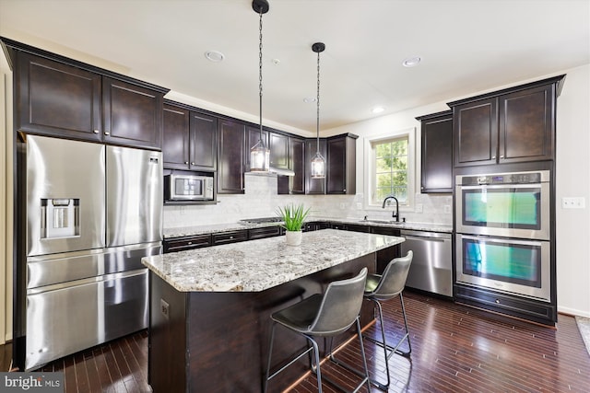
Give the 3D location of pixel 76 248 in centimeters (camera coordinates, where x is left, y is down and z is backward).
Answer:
(186, 44, -216)

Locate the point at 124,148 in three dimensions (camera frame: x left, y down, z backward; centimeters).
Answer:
(165, -47, -246)

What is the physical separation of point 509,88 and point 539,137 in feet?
2.11

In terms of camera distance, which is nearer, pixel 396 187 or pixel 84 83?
pixel 84 83

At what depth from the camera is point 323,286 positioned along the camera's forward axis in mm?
2068

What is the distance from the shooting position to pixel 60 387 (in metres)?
1.82

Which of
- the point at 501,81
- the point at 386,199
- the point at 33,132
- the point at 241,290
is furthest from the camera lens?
the point at 386,199

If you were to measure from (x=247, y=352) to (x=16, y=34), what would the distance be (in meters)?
3.30

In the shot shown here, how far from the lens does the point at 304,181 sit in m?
5.02

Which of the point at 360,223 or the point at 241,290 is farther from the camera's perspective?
the point at 360,223

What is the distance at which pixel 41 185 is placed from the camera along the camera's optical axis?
200 centimetres

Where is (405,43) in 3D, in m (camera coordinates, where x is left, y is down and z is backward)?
(-1.04, -1.45, -2.39)

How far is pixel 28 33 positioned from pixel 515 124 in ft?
16.1

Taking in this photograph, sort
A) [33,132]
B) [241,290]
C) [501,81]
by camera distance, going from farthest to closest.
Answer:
[501,81] > [33,132] > [241,290]

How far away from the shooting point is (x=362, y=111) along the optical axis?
4344 millimetres

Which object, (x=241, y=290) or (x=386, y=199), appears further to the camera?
(x=386, y=199)

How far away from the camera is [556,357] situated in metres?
2.15

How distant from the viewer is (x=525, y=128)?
9.19ft

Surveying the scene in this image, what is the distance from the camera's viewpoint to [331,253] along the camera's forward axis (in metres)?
1.85

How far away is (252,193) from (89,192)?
8.32 feet

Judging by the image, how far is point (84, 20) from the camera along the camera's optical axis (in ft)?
6.78

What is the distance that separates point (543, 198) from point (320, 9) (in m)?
2.95

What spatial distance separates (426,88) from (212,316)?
3670 mm
